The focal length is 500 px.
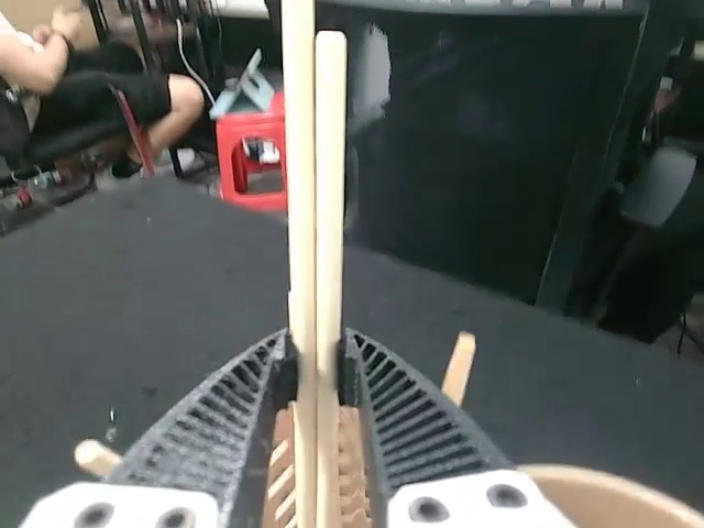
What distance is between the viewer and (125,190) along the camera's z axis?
571 mm

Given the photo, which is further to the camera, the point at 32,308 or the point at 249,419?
the point at 32,308

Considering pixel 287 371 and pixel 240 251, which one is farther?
pixel 240 251

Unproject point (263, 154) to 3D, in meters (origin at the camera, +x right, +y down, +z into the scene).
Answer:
(-0.273, -0.341, 1.658)

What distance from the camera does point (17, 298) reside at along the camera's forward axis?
1.448 feet

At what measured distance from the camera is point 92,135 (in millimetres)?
1371

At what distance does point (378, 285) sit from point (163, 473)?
1.209ft

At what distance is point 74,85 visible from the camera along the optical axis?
1.311m

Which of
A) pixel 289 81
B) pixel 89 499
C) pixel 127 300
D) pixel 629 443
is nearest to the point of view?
pixel 89 499

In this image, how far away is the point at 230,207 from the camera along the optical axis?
53.1 cm

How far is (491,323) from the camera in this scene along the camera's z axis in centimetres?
40.0

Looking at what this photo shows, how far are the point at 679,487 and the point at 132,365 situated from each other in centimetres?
36.7

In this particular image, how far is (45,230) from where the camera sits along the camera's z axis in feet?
1.709

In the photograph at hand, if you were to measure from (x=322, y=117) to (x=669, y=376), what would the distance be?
0.343 meters

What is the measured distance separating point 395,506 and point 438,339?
326 millimetres

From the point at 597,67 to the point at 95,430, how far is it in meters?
0.494

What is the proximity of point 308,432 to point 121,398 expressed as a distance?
0.866ft

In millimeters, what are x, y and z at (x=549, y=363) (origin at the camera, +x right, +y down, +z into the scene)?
(148, 77, 363)

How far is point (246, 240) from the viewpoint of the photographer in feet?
1.587

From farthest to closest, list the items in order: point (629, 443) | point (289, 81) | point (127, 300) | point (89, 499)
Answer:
point (127, 300)
point (629, 443)
point (289, 81)
point (89, 499)

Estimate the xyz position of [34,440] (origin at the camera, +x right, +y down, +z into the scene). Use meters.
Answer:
(-0.205, 0.121, 0.330)

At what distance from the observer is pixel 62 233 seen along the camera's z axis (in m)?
0.515

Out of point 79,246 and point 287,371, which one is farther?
point 79,246
